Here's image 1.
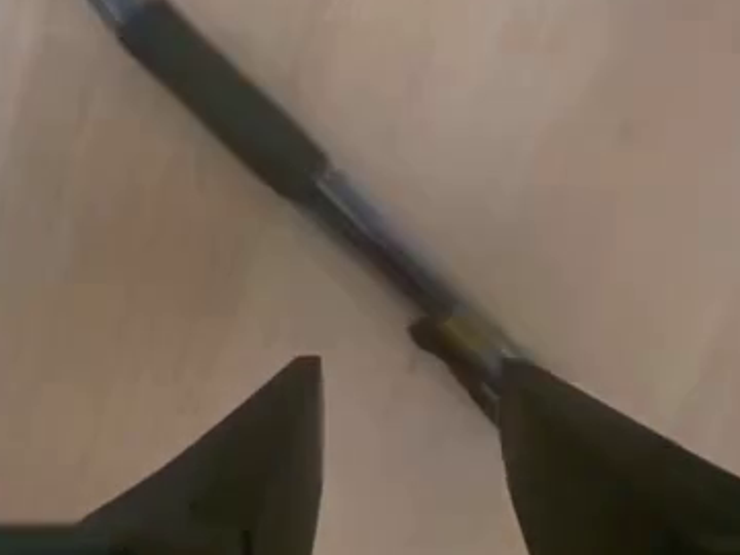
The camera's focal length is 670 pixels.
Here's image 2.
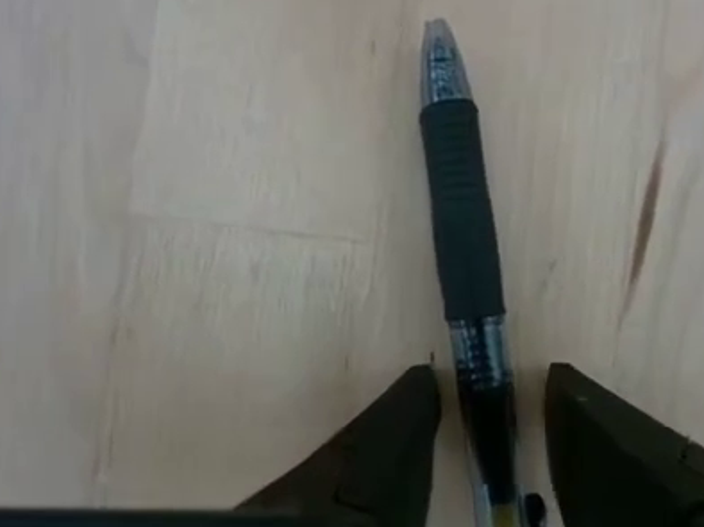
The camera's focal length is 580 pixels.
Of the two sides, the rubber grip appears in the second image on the right.
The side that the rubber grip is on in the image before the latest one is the left.
